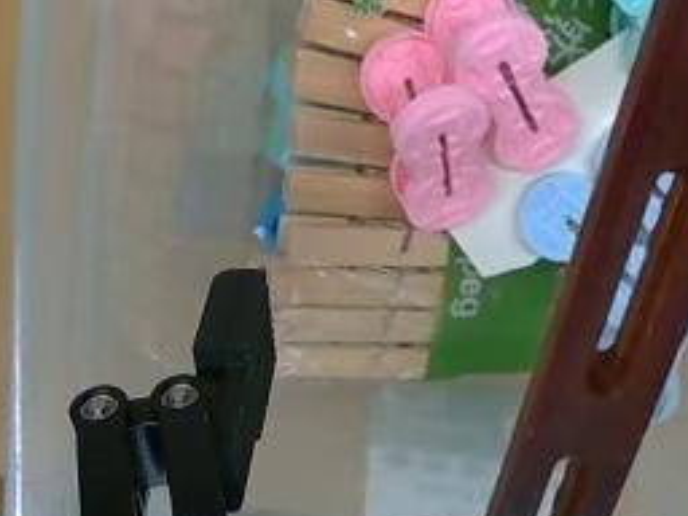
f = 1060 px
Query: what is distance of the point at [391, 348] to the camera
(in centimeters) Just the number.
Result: 32.1
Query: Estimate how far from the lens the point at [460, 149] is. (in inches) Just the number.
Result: 10.4
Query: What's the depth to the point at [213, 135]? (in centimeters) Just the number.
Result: 30.4
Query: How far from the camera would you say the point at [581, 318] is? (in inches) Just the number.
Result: 6.0
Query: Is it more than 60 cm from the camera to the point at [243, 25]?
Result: No
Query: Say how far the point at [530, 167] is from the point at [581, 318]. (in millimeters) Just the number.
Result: 132
